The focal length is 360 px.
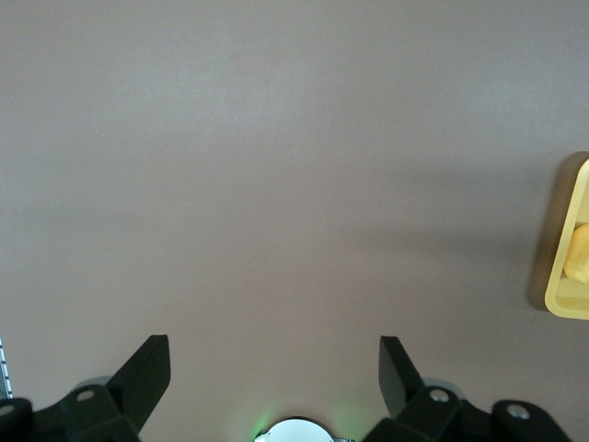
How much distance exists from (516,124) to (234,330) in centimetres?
57.5

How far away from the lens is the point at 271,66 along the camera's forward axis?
536 millimetres

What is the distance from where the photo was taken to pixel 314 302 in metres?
0.63

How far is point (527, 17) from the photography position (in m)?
0.48

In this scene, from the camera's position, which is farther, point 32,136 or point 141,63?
point 32,136

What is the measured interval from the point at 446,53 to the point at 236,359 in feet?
2.04

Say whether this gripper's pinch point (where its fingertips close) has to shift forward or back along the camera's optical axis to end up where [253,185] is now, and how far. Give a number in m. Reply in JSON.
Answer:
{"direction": "forward", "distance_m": 0.423}

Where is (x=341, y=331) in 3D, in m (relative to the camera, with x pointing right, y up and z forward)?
(0.079, -0.189, 0.636)

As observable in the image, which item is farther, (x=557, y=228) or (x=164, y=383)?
(x=557, y=228)

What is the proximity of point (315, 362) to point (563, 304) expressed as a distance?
0.42 metres

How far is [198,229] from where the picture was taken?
61.9 cm

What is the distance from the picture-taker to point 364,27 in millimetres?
508

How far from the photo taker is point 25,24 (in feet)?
1.84

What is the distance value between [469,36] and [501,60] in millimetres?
56

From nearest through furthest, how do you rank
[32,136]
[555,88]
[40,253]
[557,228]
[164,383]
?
[164,383] < [555,88] < [557,228] < [32,136] < [40,253]

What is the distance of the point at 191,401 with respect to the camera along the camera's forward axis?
717 mm

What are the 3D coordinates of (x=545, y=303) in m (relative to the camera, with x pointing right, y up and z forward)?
(0.407, -0.129, 0.580)

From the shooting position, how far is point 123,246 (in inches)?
25.40

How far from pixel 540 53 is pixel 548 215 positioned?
0.772 ft

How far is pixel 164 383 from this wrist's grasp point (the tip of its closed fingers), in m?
0.05

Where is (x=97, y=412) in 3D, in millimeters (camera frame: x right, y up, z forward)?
(-55, -51, 97)

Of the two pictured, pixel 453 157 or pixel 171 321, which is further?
pixel 171 321

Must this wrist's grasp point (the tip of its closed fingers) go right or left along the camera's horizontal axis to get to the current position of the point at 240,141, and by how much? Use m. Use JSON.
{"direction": "left", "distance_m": 0.080}

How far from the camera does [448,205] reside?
1.835 ft

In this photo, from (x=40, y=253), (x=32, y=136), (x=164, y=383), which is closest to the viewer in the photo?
(x=164, y=383)

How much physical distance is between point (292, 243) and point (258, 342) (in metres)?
0.20

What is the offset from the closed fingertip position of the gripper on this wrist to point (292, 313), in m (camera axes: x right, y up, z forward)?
(0.001, -0.096, 0.474)
